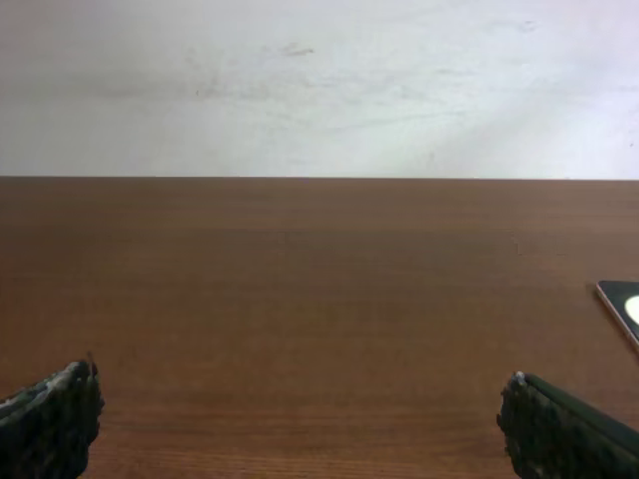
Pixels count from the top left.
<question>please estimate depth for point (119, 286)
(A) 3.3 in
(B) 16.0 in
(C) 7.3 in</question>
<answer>B</answer>
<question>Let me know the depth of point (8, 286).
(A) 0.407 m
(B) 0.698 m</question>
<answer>A</answer>
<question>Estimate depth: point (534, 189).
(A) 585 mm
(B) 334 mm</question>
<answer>A</answer>
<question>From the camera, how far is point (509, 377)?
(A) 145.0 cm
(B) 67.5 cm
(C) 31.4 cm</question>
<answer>C</answer>
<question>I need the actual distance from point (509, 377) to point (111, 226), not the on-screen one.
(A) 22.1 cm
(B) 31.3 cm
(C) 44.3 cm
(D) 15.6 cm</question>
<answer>C</answer>
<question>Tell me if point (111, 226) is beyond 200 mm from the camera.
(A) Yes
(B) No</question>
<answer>A</answer>
